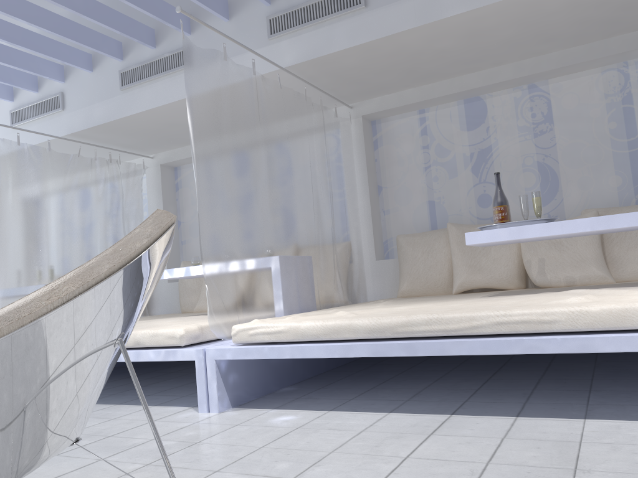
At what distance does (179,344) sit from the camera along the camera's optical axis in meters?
2.70

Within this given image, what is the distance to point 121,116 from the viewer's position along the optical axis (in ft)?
14.3

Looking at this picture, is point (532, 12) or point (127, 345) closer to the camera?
point (127, 345)

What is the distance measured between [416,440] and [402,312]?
2.04 feet

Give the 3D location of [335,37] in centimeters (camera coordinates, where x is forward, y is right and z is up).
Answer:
(348, 10, 127)

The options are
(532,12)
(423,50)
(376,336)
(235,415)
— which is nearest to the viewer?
(376,336)

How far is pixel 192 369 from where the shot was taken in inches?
165

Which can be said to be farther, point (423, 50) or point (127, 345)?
point (423, 50)

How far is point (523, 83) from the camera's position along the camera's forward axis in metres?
4.04

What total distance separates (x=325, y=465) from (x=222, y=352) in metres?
1.01

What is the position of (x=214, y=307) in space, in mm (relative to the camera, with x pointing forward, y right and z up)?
(2656, -502, -331)

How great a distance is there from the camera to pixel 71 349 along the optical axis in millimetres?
1074

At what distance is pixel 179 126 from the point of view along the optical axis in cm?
472

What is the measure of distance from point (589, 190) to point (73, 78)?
4158 mm

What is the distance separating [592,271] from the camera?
3.40m

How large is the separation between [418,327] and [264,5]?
2623mm

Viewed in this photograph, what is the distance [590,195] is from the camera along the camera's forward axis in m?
3.85

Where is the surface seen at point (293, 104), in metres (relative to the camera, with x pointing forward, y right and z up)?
(3.65, -0.17, 0.89)

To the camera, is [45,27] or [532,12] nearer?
[532,12]

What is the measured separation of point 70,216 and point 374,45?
2914mm

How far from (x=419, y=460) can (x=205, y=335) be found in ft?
4.84

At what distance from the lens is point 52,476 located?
1.82m

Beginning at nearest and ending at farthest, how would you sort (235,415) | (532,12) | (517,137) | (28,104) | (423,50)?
(235,415) → (532,12) → (423,50) → (517,137) → (28,104)
